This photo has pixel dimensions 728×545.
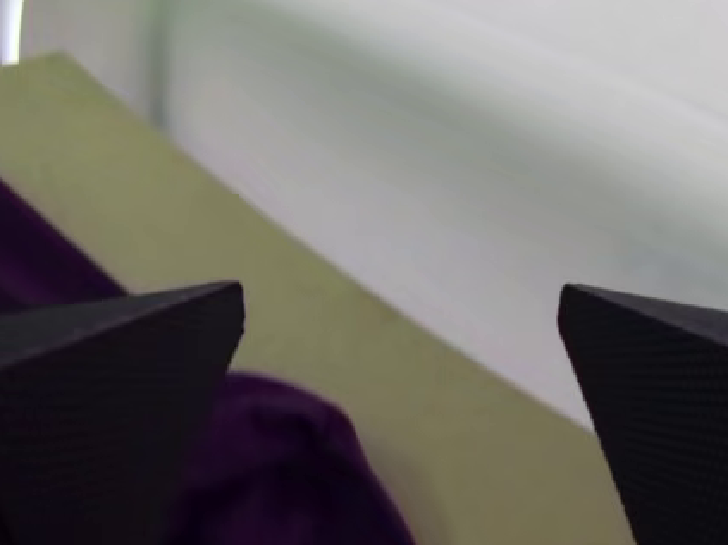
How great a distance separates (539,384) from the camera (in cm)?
51.6

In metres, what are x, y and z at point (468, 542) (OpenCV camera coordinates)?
(0.056, 0.159, 0.313)

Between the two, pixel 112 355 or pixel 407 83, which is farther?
pixel 407 83

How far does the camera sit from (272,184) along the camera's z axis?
2.110 ft

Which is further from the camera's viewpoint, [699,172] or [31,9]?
[31,9]

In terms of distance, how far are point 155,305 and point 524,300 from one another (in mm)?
444

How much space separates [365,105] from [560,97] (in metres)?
0.187

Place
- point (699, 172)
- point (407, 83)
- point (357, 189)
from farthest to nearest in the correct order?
1. point (357, 189)
2. point (407, 83)
3. point (699, 172)

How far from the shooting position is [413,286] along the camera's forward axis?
0.567m

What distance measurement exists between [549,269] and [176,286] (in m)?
0.294

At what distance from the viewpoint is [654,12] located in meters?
0.329

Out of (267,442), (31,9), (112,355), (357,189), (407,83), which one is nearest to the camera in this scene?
(112,355)

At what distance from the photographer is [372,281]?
60.0cm

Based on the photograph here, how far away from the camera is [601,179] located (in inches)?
16.08

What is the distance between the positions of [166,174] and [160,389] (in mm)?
495

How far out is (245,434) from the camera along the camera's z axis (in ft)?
1.058

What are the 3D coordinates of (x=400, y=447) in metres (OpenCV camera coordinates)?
(0.021, 0.111, 0.361)

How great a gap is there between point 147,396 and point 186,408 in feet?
0.045

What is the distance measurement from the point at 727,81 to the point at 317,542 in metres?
0.370

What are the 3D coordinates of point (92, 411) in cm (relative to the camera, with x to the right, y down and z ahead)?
(-3.4, 1.9, 6.9)

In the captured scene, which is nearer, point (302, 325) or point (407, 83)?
point (302, 325)

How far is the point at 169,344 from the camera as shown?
0.283 ft

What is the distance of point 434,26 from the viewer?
44.3 cm
